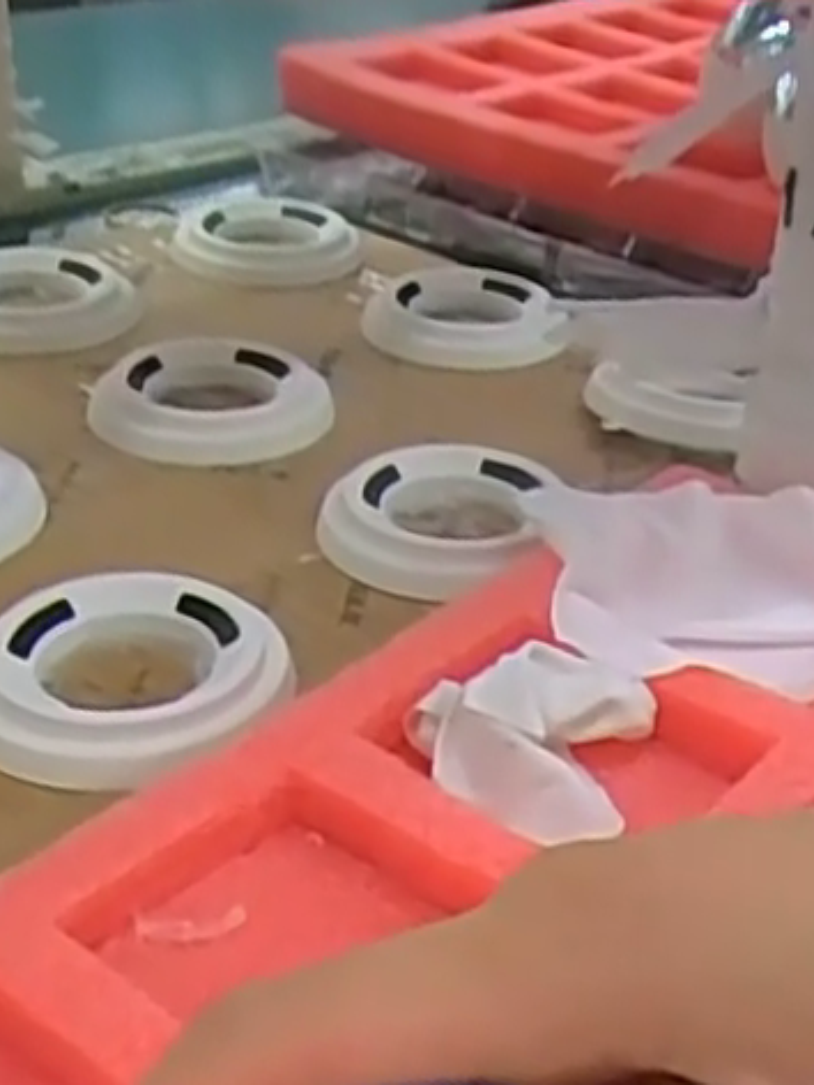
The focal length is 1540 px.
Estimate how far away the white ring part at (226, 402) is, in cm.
46.3
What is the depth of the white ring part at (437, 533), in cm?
41.1
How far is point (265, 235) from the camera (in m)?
0.589
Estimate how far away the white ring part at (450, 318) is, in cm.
54.3
